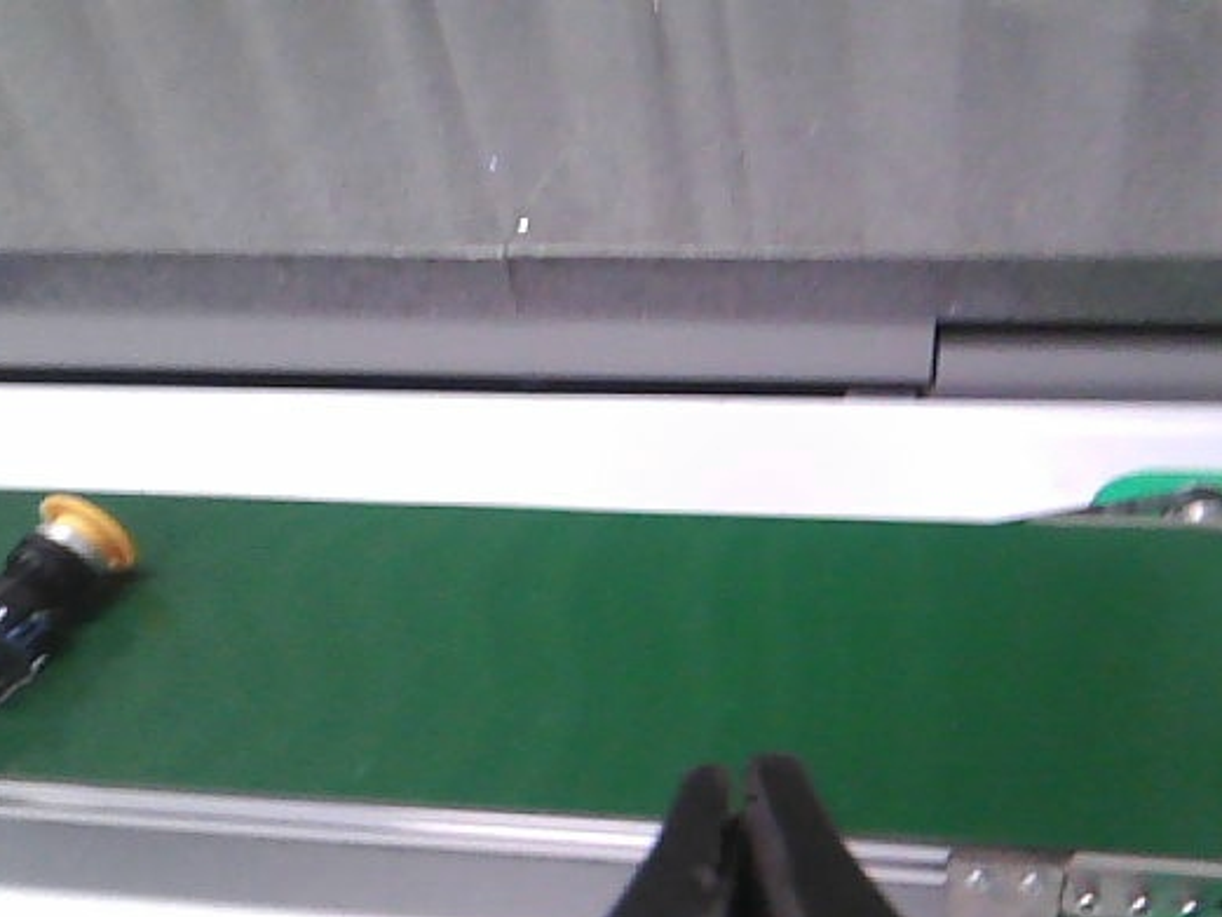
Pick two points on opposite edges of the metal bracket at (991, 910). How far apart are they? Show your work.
True size ~ 3.3 cm
Edge pixels: (948, 907), (1058, 915)
Apparent size = sqrt((1058 - 948)**2 + (915 - 907)**2) = 110 px
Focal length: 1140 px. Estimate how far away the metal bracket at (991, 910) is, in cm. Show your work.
Distance = focal length * true size / apparent size = 1140 * 3.3 / 110 = 34.2 cm
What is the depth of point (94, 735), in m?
0.392
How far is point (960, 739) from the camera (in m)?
0.366
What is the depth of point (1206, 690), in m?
0.374
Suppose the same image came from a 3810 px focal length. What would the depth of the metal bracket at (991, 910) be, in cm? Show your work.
Distance = focal length * true size / apparent size = 3810 * 3.3 / 110 = 114.3 cm
